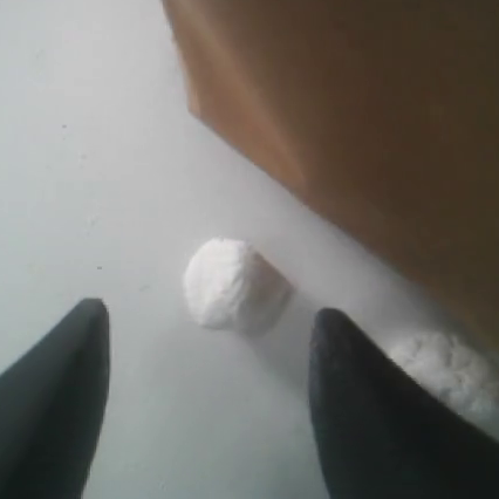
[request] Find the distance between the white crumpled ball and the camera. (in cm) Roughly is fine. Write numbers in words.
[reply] Thirteen centimetres
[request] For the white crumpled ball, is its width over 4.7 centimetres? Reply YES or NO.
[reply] NO
